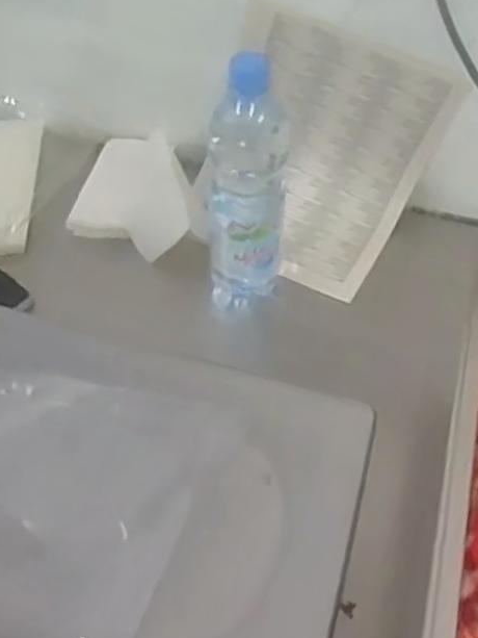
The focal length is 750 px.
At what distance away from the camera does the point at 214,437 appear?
480 millimetres

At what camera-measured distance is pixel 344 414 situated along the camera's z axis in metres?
0.504

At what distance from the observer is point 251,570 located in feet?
1.432

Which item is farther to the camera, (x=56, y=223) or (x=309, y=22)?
(x=56, y=223)

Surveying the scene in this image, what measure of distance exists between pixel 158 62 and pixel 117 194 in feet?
0.450

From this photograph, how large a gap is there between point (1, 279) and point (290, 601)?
42.6cm

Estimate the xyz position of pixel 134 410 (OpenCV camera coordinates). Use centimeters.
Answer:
(-6.2, 5.3, 46.3)

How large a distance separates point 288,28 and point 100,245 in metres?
0.275

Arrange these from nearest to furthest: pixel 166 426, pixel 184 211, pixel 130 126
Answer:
pixel 166 426
pixel 184 211
pixel 130 126

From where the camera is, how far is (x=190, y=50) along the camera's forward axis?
2.310ft

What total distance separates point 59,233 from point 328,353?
0.990 feet

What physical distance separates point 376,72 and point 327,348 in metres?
0.287

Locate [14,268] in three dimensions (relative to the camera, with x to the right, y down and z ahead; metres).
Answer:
(-0.216, -0.051, 0.734)

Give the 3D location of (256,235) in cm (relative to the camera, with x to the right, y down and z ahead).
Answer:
(1.5, -7.1, 63.1)

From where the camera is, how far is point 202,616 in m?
0.420

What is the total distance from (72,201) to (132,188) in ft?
0.234

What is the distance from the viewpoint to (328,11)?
2.109ft

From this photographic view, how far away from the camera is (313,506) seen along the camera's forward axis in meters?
0.466

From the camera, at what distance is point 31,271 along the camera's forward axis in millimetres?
735

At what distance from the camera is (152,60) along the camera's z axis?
2.398 feet

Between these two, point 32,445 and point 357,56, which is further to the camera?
point 357,56

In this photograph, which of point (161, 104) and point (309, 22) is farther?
point (161, 104)

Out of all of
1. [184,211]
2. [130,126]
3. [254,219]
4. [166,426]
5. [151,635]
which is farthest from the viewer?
[130,126]
